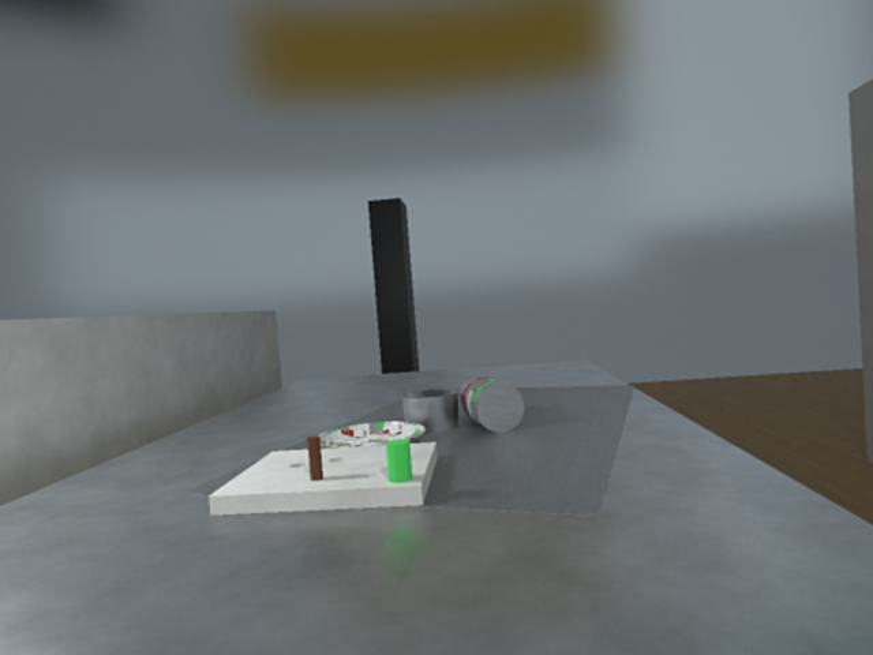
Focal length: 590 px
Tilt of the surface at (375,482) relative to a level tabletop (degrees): 2
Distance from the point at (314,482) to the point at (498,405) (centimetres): 31.1
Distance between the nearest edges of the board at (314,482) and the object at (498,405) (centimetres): 11.6
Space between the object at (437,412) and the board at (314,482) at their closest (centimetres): 13.7
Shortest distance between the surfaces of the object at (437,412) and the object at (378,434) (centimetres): 0.8
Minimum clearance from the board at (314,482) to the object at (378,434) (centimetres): 0.8
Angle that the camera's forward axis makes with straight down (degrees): 88
